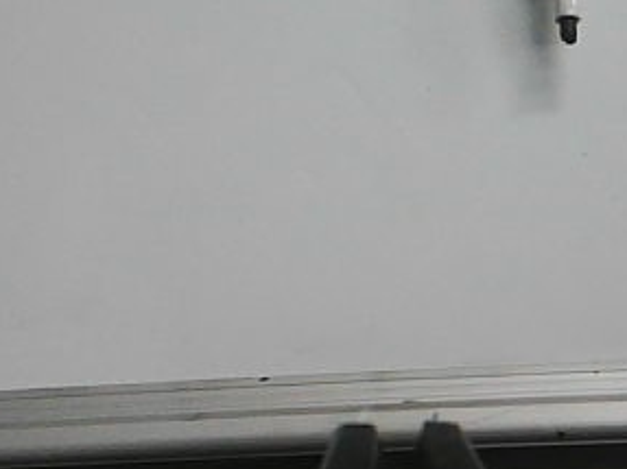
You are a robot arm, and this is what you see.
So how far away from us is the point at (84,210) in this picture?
32.5cm

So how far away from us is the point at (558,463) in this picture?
29.6cm

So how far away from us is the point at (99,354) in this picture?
31.5cm

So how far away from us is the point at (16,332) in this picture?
32.0cm

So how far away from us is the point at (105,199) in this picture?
32.5cm

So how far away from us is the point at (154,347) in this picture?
31.4cm

